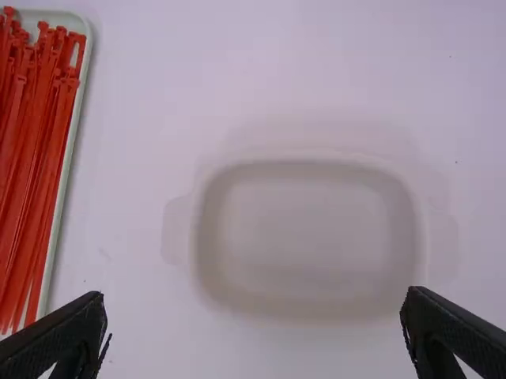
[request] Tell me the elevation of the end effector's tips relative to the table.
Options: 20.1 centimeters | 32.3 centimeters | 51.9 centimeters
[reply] 20.1 centimeters
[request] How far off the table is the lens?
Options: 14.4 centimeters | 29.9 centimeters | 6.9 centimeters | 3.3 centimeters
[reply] 29.9 centimeters
